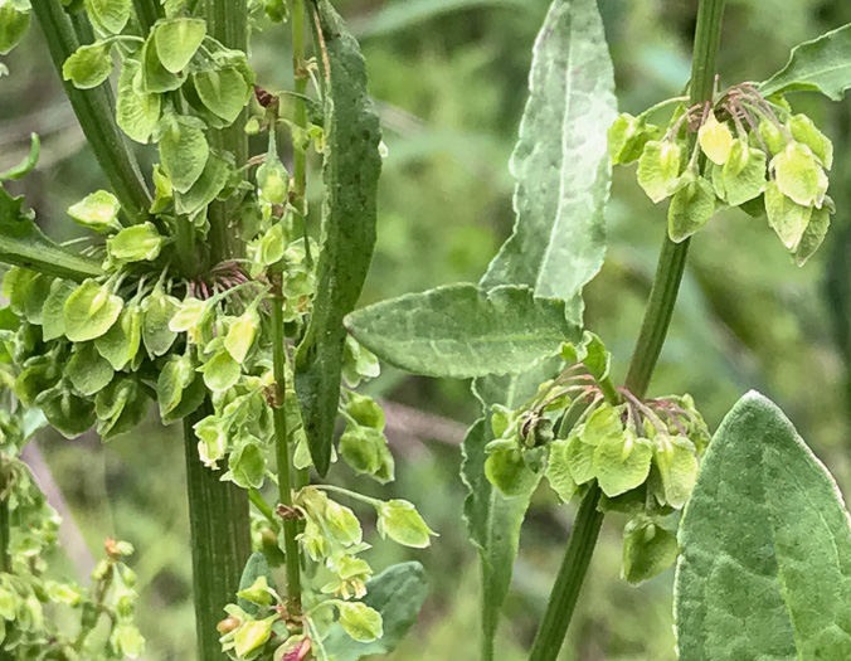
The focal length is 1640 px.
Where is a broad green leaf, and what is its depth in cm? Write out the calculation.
Pixel: (462, 330)
Endpoints: (351, 333), (575, 330)
Size in pixels = √((575 - 351)² + (333 - 330)²) = 224 px
Real size ≈ 2.0 cm
Distance = focal length · real size / size in pixels = 1640 · 2.0 / 224 = 14.6 cm
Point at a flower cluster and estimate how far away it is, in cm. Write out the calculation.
Pixel: (603, 451)
Endpoints: (495, 408), (684, 504)
Size in pixels = √((684 - 495)² + (504 - 408)²) = 212 px
Real size ≈ 2.0 cm
Distance = focal length · real size / size in pixels = 1640 · 2.0 / 212 = 15.5 cm
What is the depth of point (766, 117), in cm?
14.8
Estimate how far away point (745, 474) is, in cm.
13.6
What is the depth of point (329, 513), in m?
0.146
